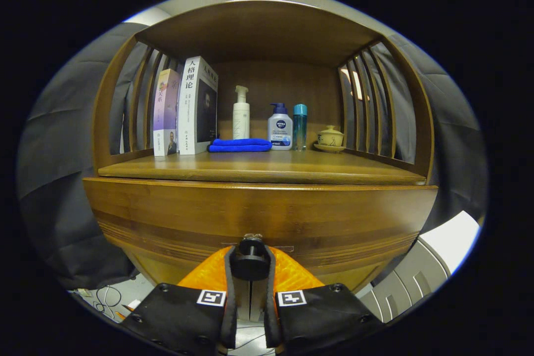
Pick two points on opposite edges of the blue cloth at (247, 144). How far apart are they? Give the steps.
True size ~ 13.6 cm
Opposite edges: (208, 145), (271, 144)
Apparent size = sqrt((271 - 208)**2 + (145 - 144)**2) = 63 px
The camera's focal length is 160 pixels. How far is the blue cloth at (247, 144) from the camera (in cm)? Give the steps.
Depth = focal length * true size / apparent size = 160 * 13.6 / 63 = 34.5 cm
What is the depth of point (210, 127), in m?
0.38
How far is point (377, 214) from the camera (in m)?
0.16
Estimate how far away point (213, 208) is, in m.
0.16
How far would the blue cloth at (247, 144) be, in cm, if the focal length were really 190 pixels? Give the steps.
Depth = focal length * true size / apparent size = 190 * 13.6 / 63 = 41.0 cm
